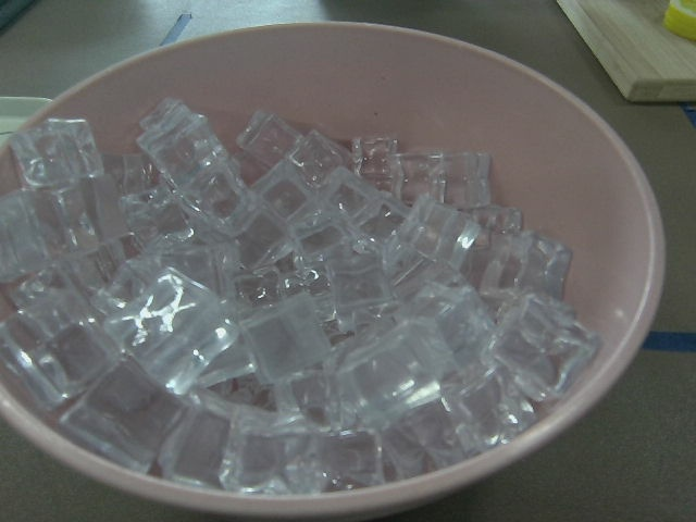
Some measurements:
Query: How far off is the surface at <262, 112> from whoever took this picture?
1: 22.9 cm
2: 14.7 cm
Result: 1: 22.9 cm
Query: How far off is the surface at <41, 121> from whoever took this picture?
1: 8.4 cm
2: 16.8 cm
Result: 2: 16.8 cm
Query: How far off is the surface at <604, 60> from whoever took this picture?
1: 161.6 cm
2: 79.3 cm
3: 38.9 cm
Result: 3: 38.9 cm
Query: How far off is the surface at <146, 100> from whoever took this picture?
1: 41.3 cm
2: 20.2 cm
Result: 2: 20.2 cm
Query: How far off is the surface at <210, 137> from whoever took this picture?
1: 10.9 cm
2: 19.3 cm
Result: 2: 19.3 cm
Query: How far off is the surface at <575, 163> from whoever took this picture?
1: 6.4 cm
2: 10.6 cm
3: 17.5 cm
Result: 3: 17.5 cm
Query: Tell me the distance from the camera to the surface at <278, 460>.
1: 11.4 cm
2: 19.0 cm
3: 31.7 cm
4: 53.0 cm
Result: 1: 11.4 cm
